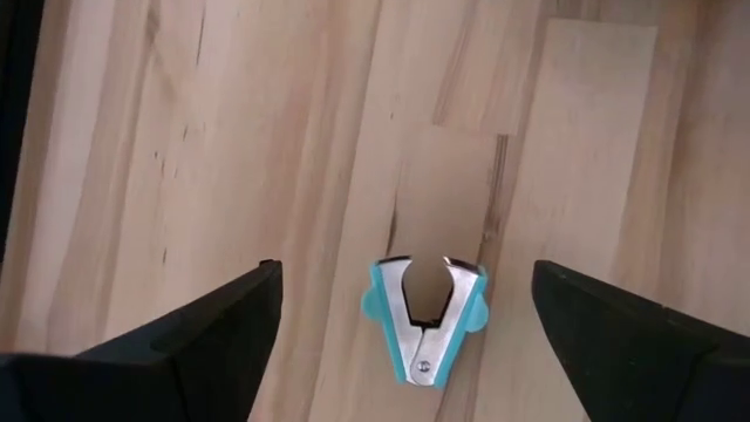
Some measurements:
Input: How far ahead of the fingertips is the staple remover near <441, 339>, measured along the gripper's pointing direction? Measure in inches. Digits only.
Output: 1.0
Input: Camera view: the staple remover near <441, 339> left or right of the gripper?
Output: right
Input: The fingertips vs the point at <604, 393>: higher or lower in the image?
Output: higher
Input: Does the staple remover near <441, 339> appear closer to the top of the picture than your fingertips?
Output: no
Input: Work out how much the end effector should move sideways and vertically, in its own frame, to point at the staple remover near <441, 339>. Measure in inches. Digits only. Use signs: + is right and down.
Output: 0.6, 1.6
